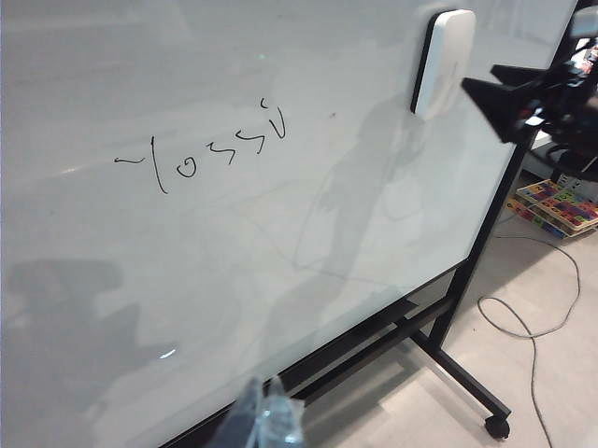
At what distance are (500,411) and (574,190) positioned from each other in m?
1.454

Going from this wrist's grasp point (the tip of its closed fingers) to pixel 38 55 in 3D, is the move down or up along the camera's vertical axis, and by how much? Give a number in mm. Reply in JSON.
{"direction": "up", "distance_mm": 138}

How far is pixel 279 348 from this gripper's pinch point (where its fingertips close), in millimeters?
538

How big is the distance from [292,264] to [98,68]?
12.24 inches

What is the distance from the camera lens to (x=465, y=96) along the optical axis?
55.8 cm

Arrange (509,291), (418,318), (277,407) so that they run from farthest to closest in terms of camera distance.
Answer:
1. (509,291)
2. (418,318)
3. (277,407)

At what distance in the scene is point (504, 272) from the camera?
1.612 metres

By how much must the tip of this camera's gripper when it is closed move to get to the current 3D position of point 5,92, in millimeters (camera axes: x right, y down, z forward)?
(-169, -116, 155)

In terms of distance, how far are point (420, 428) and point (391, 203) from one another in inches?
28.00

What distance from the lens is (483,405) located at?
1070mm

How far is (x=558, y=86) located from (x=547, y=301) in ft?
4.315

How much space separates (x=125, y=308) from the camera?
0.391 m

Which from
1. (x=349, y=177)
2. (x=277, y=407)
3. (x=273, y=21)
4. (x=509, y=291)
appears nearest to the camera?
(x=277, y=407)

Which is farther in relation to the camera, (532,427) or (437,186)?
(532,427)

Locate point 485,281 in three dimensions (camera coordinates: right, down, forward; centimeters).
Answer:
(65.0, 20.5, 155.1)

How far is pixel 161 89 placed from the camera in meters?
0.304

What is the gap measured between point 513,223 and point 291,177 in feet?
5.766

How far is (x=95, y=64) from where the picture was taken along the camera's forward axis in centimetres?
27.1

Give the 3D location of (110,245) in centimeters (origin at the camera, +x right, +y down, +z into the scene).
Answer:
(-15.9, 1.7, 34.6)

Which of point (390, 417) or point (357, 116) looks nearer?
point (357, 116)

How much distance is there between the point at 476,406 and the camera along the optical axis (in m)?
1.112

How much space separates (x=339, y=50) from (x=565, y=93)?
22.0cm

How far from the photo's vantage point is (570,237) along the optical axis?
1.850 meters

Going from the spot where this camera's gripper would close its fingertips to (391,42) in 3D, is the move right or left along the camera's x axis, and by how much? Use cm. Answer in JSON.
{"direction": "right", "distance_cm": 9.3}

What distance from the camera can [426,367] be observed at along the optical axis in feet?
3.893

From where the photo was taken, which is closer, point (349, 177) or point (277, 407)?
point (277, 407)

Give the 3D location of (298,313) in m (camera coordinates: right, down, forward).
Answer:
(-0.012, 0.123, 0.592)
